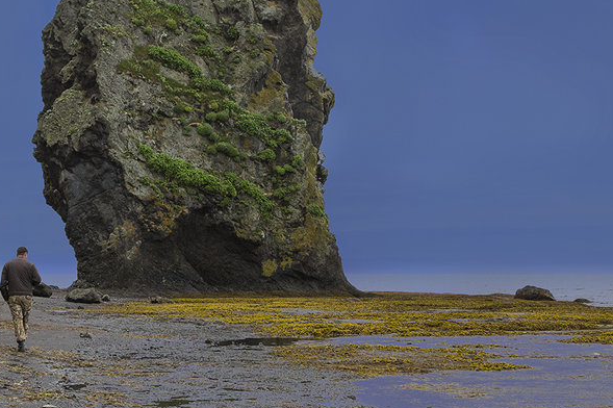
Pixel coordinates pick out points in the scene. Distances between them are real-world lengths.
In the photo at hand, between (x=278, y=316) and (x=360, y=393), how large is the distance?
19.7m

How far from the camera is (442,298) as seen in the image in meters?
57.8

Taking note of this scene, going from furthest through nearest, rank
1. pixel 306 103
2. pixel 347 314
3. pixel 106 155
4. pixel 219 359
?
pixel 306 103
pixel 106 155
pixel 347 314
pixel 219 359

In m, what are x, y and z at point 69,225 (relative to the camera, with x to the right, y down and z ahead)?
(-17.82, 1.56, 51.96)

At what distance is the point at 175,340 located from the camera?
756 inches

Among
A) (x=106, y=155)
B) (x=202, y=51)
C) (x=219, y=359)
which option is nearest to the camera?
(x=219, y=359)

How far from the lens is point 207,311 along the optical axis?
109 feet

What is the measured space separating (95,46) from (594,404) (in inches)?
1909

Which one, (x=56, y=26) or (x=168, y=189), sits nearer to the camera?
(x=168, y=189)

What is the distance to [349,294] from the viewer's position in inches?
2353

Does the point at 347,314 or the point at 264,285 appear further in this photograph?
the point at 264,285

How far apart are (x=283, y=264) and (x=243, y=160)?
8.88 m

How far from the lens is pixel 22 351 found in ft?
47.1

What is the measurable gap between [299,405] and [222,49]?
55.1 metres

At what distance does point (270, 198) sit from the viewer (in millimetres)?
57021

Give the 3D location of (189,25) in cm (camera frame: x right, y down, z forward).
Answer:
(-998, -1495, 6125)

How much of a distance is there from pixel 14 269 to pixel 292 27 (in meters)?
55.2

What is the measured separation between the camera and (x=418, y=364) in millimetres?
15640

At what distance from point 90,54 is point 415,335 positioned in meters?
39.2

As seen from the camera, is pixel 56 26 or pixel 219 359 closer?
pixel 219 359

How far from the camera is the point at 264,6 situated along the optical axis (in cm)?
6565

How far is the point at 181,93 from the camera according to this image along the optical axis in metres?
56.2

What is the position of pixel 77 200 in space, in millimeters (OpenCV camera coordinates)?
(-16919, -296, 51345)
